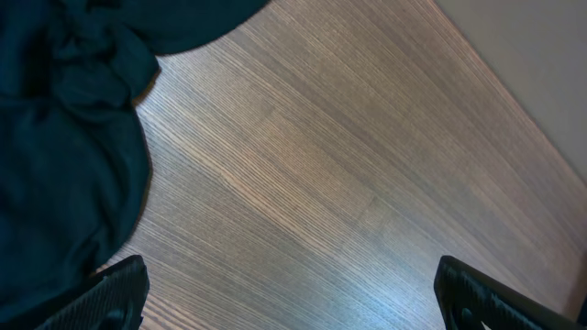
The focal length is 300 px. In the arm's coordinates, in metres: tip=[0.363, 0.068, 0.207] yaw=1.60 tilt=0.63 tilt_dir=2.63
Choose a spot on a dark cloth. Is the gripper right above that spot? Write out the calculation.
Dark cloth: at (80, 45)
Spot straight below the gripper: (216, 212)
Error right in the picture ~ -0.117 m
Error up in the picture ~ 0.142 m
Picture right, in the arm's axes = (cos(yaw), sin(yaw)) = (cos(1.60), sin(1.60)) = (-0.029, 1.000)
Picture up, in the arm's axes = (-sin(yaw), cos(yaw)) = (-1.000, -0.029)
Move = error right * picture right + error up * picture up = -0.117 * (-0.029, 1.000) + 0.142 * (-1.000, -0.029) = (-0.139, -0.121) m
Target = tip + move = (0.363, 0.068) + (-0.139, -0.121) = (0.224, -0.053) m
Distance to move = sqrt((-0.139)**2 + (-0.121)**2) = 0.184 m
Lined up (within 0.02 m)? 0.184 >= 0.02, so no
